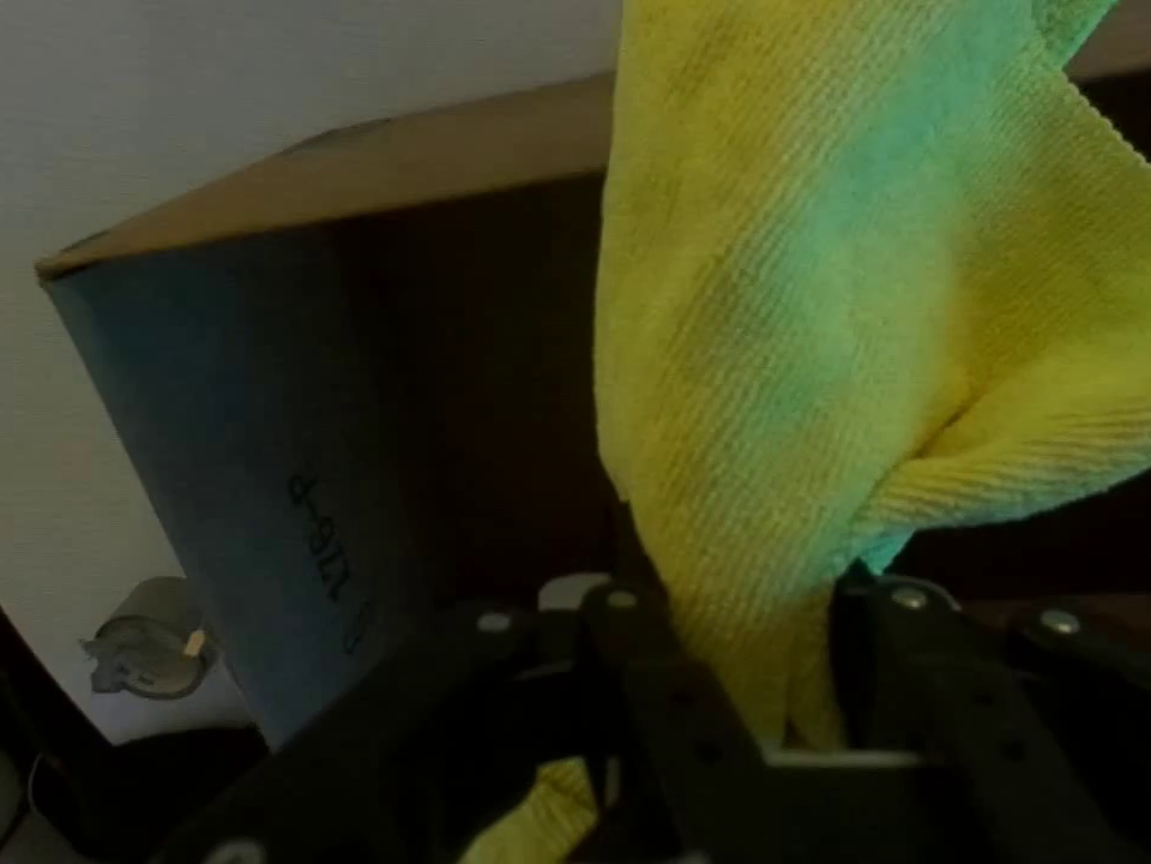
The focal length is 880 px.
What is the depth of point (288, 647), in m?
0.400
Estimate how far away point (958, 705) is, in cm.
9.6
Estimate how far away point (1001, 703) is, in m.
0.097
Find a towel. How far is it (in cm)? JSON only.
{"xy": [803, 301], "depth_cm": 13.6}
